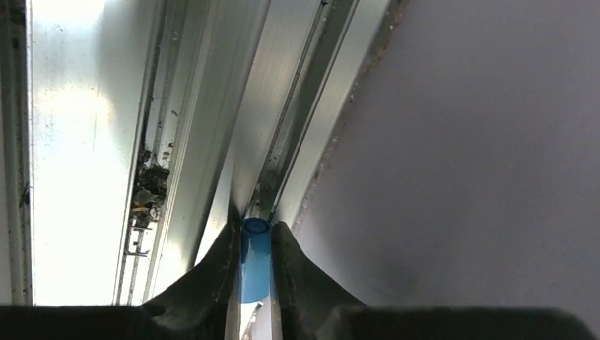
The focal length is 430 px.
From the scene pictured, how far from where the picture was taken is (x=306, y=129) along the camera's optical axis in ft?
0.434

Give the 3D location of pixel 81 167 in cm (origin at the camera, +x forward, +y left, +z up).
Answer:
(9.1, 4.9, 0.1)

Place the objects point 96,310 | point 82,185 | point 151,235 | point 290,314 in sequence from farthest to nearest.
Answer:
point 151,235 > point 82,185 > point 290,314 > point 96,310

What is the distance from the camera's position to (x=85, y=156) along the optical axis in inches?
3.53

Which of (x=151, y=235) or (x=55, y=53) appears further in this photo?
(x=151, y=235)

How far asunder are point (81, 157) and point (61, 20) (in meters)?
0.030

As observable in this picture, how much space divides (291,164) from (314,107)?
2.1 centimetres

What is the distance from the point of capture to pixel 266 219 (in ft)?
0.493

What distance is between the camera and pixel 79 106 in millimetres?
83

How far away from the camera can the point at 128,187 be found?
0.101m

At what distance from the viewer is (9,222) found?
0.294ft

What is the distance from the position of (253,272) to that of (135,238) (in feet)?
0.141

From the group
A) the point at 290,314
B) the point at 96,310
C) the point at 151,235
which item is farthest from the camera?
the point at 151,235

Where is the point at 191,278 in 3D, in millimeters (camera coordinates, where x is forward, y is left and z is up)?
(90, 23, -23)

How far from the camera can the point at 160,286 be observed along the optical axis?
0.428ft

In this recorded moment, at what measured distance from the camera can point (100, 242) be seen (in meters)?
0.106

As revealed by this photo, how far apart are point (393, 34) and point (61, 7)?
7.8 cm

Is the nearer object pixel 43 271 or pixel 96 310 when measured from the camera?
pixel 96 310

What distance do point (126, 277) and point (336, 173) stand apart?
0.235 ft

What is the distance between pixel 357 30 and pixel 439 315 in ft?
0.307

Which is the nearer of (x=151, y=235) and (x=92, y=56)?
(x=92, y=56)

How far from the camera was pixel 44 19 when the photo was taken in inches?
2.82

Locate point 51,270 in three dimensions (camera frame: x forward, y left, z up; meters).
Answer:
(0.105, 0.065, -0.026)
